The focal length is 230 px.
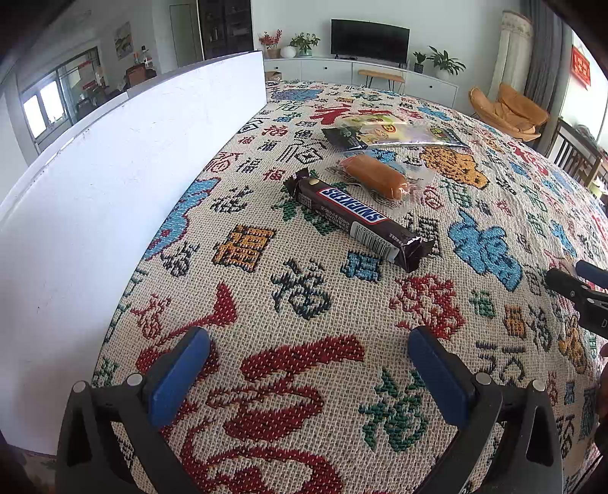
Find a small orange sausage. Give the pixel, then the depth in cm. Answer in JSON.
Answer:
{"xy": [374, 176], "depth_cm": 16.4}

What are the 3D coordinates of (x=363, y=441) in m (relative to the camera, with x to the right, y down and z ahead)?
(0.025, 0.080, 0.080)

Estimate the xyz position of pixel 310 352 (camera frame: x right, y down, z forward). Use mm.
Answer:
(1, 44, 106)

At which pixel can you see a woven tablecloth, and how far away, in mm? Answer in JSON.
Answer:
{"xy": [304, 304], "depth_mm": 122}

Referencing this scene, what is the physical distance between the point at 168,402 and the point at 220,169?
19.9 cm

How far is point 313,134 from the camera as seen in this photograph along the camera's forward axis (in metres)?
0.240

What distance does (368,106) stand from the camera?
0.320 m

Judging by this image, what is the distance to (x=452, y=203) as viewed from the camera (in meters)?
0.173

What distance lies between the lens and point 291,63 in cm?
199.5

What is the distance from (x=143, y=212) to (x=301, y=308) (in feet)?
0.424

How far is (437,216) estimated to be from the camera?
163mm

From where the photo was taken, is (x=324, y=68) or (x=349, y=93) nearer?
(x=349, y=93)

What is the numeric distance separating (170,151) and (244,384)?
0.564ft

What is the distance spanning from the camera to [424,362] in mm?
86

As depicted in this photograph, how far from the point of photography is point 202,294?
125 millimetres

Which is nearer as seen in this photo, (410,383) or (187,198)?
(410,383)

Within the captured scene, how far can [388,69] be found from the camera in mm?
1761

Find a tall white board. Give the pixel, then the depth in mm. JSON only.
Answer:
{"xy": [113, 182], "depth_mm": 100}

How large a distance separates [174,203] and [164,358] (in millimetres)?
141

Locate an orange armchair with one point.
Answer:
[509,112]

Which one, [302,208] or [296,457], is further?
[302,208]

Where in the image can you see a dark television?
(369,35)
